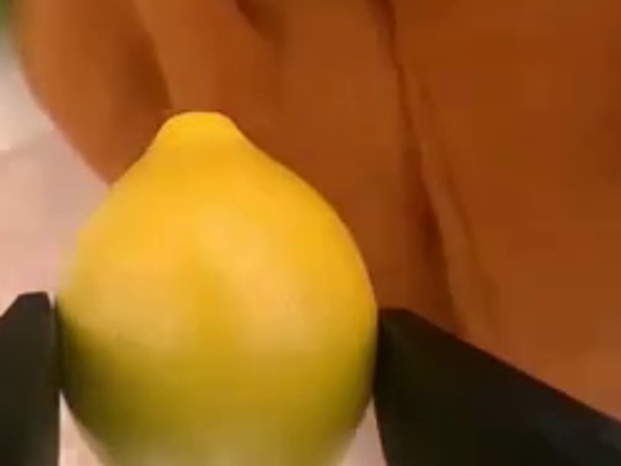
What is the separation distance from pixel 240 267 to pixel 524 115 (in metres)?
0.101

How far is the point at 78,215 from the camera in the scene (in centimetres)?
21.4

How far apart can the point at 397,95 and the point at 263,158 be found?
90mm

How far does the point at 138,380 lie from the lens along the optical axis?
0.300ft

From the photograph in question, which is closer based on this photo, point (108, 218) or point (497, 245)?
point (108, 218)

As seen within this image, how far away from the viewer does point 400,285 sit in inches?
7.54

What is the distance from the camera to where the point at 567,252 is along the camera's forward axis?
6.81 inches

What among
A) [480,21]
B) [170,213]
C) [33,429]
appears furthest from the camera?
[480,21]

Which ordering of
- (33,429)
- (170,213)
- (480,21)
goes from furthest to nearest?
(480,21) → (170,213) → (33,429)

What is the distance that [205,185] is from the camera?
0.097 m

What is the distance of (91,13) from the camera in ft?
0.555

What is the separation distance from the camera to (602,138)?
172 mm

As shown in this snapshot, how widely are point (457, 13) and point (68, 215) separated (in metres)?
0.111

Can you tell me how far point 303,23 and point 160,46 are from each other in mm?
34

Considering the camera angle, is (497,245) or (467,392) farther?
(497,245)

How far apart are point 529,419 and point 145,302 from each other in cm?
4.1

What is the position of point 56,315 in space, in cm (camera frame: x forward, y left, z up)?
(10.1, 3.3, -1.1)

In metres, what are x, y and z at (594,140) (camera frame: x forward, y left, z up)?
(0.173, -0.055, 0.018)

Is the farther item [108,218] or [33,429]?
[108,218]

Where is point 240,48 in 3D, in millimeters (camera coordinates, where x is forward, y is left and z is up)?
(182, 16, 42)

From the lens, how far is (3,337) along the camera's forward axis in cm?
8.7

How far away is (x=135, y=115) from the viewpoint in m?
0.182

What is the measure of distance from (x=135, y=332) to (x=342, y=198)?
0.108 m
